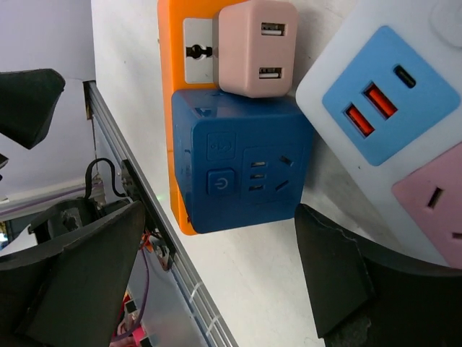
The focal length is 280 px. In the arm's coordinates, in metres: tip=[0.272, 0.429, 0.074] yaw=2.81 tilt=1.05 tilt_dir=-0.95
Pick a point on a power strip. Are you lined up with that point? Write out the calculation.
Power strip: at (380, 92)
Where the gripper would land if lowered vertically: (219, 209)
Gap right in the picture ~ 0.061 m
Gap up in the picture ~ 0.062 m
Picture right, in the arm's axes = (cos(yaw), sin(yaw)) = (cos(2.81), sin(2.81)) = (-0.946, 0.326)
Picture up, in the arm's axes = (-sin(yaw), cos(yaw)) = (-0.326, -0.946)
Move = gap right * picture right + gap up * picture up = 0.061 * (-0.946, 0.326) + 0.062 * (-0.326, -0.946) = (-0.078, -0.039) m
New position = tip + move = (0.272, 0.429) + (-0.078, -0.039) = (0.194, 0.390) m
Length of the move = sqrt((-0.078)**2 + (-0.039)**2) = 0.087 m
Lined up (within 0.02 m)? 0.087 >= 0.02, so no
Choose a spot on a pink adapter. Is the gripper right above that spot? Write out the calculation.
Pink adapter: at (254, 30)
Where the gripper would land if lowered vertically: (219, 209)
Gap right in the picture ~ 0.010 m
Gap up in the picture ~ 0.084 m
Picture right, in the arm's axes = (cos(yaw), sin(yaw)) = (cos(2.81), sin(2.81)) = (-0.946, 0.326)
Picture up, in the arm's axes = (-sin(yaw), cos(yaw)) = (-0.326, -0.946)
Move = gap right * picture right + gap up * picture up = 0.010 * (-0.946, 0.326) + 0.084 * (-0.326, -0.946) = (-0.037, -0.076) m
New position = tip + move = (0.272, 0.429) + (-0.037, -0.076) = (0.235, 0.353) m
Length of the move = sqrt((-0.037)**2 + (-0.076)**2) = 0.085 m
Lined up (within 0.02 m)? 0.085 >= 0.02, so no
